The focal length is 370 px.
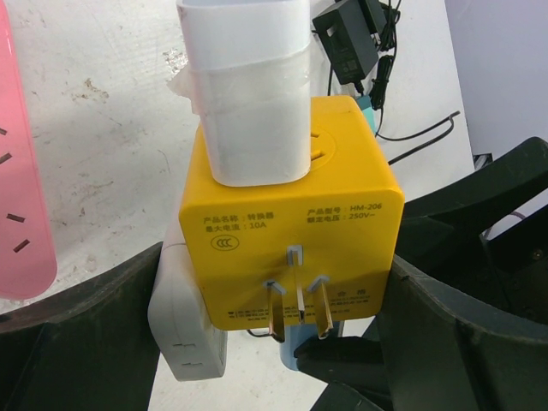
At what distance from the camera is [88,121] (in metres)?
0.230

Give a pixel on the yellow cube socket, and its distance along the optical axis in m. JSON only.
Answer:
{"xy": [285, 231], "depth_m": 0.097}

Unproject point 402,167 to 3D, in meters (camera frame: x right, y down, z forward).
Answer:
(0.177, -0.052, 0.502)

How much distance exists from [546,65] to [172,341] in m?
0.740

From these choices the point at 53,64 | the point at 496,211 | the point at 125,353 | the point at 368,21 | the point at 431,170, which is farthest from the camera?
the point at 431,170

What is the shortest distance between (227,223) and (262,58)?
40mm

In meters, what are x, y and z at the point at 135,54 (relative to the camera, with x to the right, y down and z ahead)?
(-0.091, -0.100, 0.249)

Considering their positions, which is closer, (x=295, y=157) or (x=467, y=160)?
(x=295, y=157)

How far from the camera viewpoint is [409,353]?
10.1 cm

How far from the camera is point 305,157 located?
90 mm

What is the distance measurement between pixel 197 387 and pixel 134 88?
22.5 cm

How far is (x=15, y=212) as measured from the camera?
0.588ft

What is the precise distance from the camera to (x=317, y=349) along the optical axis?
14.0 centimetres

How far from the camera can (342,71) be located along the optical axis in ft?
1.255

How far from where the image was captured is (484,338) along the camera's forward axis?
6.3cm

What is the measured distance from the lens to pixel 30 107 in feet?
0.686

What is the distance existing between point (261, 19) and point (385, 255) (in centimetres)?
7.0
